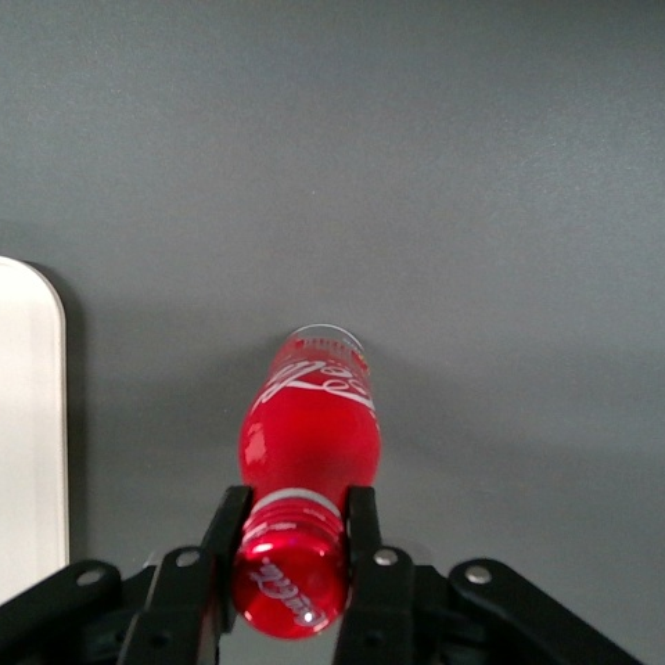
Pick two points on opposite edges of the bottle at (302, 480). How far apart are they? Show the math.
Actual span: about 3.8 cm
Edge pixels: (243, 478), (365, 484)
Apparent span = sqrt((365 - 243)^2 + (484 - 478)^2) = 122 px
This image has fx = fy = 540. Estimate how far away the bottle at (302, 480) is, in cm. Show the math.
Distance = focal length * actual span / apparent span = 540 * 3.8 / 122 = 16.8 cm
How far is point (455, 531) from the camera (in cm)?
31.7
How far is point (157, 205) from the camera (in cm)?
28.3
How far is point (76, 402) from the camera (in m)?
0.305
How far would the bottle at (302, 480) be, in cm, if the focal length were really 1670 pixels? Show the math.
Distance = focal length * actual span / apparent span = 1670 * 3.8 / 122 = 52.0 cm
